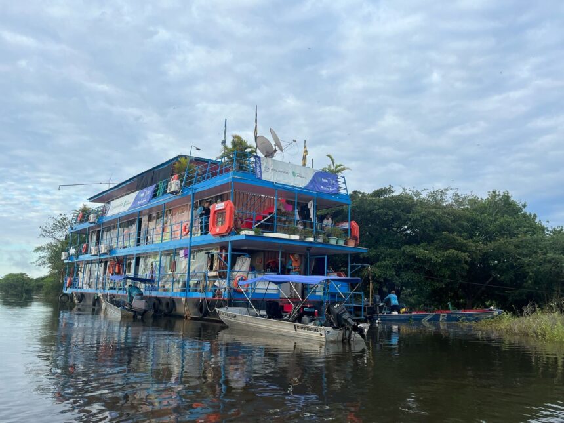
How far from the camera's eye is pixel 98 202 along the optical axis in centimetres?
3978

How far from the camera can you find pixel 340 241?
72.6 ft

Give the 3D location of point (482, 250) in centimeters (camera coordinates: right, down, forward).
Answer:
(1323, 260, 2938)

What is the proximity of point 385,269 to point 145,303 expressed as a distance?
569 inches

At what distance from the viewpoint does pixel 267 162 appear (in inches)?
852

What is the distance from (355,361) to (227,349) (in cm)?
377

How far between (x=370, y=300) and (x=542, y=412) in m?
17.6

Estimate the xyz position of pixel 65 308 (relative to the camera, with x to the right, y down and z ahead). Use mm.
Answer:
(-16079, 7200, 33000)

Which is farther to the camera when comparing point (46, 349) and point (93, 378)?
point (46, 349)

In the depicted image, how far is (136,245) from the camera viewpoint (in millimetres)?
29312

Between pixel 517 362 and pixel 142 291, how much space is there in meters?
20.7

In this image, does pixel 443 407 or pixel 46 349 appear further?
pixel 46 349

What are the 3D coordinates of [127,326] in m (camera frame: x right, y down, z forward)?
(-6.56, 4.90, 18.89)

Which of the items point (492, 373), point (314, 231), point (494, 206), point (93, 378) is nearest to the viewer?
point (93, 378)

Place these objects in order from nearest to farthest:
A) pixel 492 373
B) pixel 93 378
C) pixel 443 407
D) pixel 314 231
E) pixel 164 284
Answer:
1. pixel 443 407
2. pixel 93 378
3. pixel 492 373
4. pixel 314 231
5. pixel 164 284

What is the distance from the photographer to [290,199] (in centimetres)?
2416

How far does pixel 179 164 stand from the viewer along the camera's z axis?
26.1m

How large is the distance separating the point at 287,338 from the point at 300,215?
34.9 ft

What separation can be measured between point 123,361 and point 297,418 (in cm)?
575

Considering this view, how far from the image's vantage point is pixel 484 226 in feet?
103

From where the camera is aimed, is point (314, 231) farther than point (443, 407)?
Yes

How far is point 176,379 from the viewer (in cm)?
867

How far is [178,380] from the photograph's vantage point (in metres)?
8.56
